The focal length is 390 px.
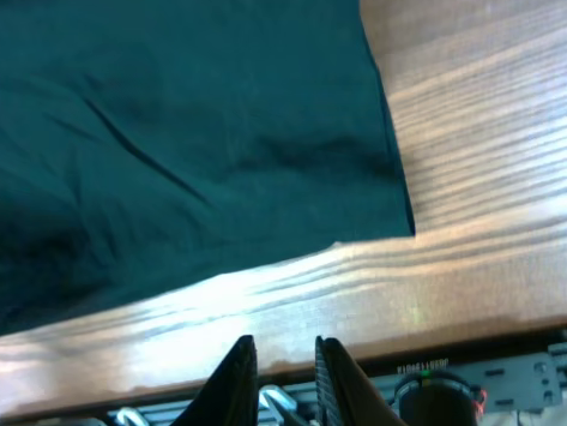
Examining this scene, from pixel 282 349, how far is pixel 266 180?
19.0cm

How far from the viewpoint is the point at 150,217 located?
0.336 m

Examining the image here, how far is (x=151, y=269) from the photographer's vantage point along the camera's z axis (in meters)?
0.365

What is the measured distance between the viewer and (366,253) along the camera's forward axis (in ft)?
1.030

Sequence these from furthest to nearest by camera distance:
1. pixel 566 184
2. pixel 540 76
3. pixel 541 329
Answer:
pixel 541 329 > pixel 566 184 > pixel 540 76

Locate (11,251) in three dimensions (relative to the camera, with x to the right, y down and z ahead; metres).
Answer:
(-0.268, 0.038, 0.388)

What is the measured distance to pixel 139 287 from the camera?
0.380 m

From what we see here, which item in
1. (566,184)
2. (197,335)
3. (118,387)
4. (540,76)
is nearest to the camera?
(540,76)

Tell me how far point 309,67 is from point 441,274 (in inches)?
7.51

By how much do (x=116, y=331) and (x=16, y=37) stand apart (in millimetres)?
297

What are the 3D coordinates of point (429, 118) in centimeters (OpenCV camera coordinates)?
(9.5, -6.2, 25.0)

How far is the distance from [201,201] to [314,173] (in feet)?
0.316

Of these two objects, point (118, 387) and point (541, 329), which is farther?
point (118, 387)

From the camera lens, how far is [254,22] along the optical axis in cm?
23.9

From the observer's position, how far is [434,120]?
0.250 m

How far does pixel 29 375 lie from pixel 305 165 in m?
0.484

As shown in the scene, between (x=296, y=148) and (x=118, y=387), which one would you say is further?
(x=118, y=387)

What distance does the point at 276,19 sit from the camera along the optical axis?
0.236m

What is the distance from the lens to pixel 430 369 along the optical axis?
1.070ft

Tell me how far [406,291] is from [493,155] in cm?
13.1

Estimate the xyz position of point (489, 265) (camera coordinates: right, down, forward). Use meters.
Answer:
(0.161, 0.041, 0.297)

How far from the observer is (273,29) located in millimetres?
239

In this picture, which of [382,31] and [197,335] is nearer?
[382,31]
